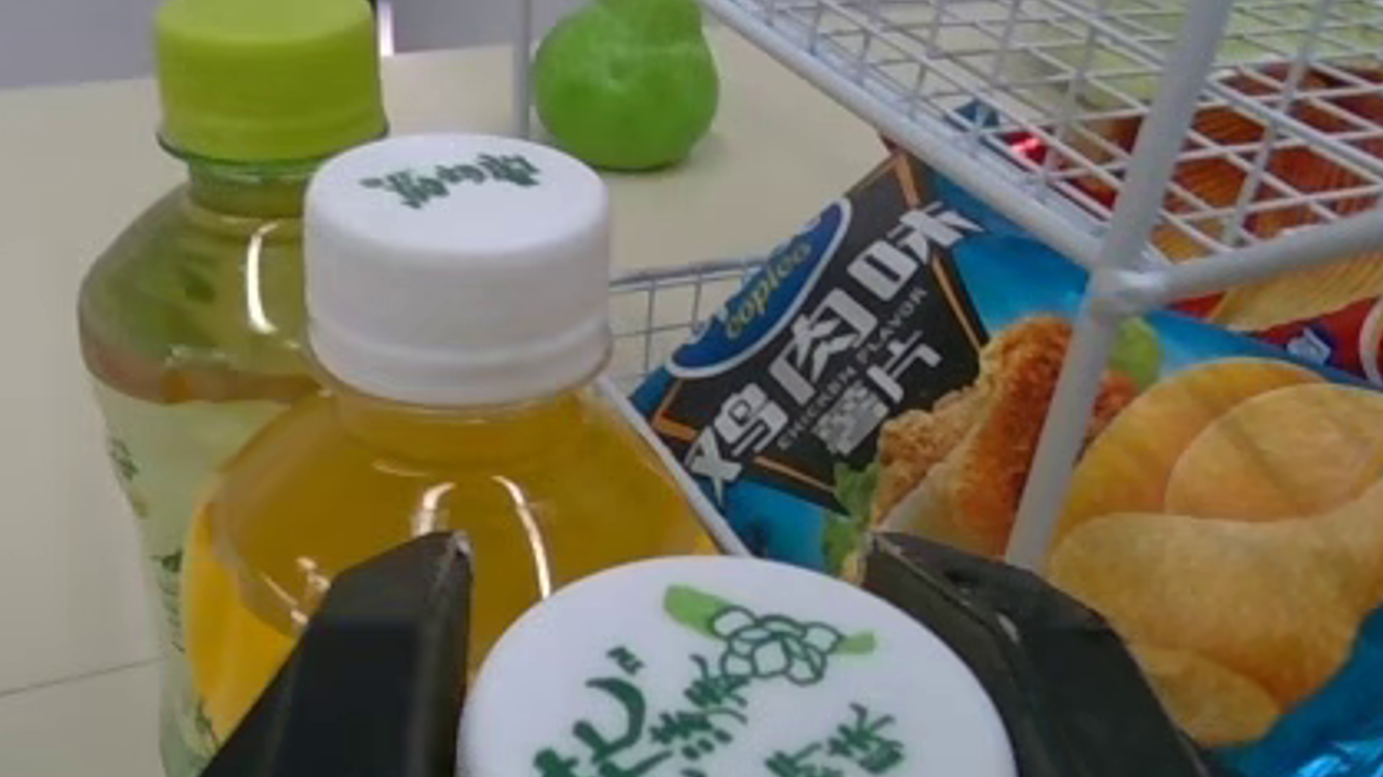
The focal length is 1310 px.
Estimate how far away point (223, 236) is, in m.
0.174
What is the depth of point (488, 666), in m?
0.078
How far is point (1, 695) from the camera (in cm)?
28.9
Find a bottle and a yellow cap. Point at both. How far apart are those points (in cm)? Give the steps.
Bottle: pixel (193, 309), depth ≈ 17.2 cm
Yellow cap: pixel (266, 61), depth ≈ 16.2 cm
Difference in the image plane ≈ 3.2 cm
Depth difference = 17.2 - 16.2 = 1.0 cm
Straight-line distance = sqrt(difference in the image plane^2 + depth difference^2) = sqrt(3.2^2 + 1.0^2) = 3.4 cm
